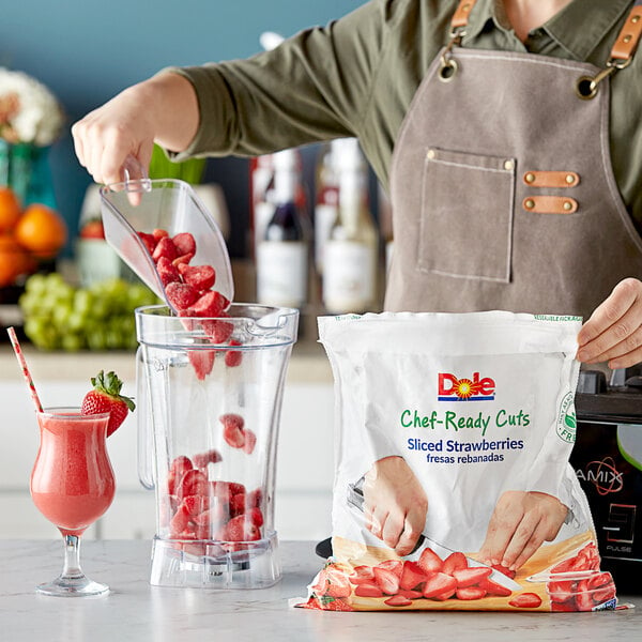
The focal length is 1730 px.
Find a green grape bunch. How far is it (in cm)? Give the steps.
Position in the image: (82, 312)
Edge pixels: (23, 312), (158, 302)
Apparent size = sqrt((158 - 23)^2 + (312 - 302)^2) = 135 px
True size: about 25.8 cm
Depth = focal length * true size / apparent size = 1730 * 25.8 / 135 = 330.6 cm
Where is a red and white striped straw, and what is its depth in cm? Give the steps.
Position in the image: (24, 367)
Edge pixels: (9, 327), (41, 411)
Apparent size = sqrt((41 - 9)^2 + (411 - 327)^2) = 90 px
True size: about 9.2 cm
Depth = focal length * true size / apparent size = 1730 * 9.2 / 90 = 176.8 cm
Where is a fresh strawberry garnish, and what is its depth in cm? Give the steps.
Position in the image: (107, 400)
Edge pixels: (97, 373), (118, 427)
Apparent size = sqrt((118 - 97)^2 + (427 - 373)^2) = 58 px
True size: about 6.0 cm
Depth = focal length * true size / apparent size = 1730 * 6.0 / 58 = 179.0 cm
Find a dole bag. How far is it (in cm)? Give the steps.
Position in the image: (457, 465)
Edge pixels: (429, 314), (485, 609)
Apparent size = sqrt((485 - 429)^2 + (609 - 314)^2) = 300 px
True size: about 29.9 cm
Depth = focal length * true size / apparent size = 1730 * 29.9 / 300 = 172.4 cm
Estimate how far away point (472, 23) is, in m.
2.376
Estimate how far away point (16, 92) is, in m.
3.451
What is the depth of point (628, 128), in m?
2.266
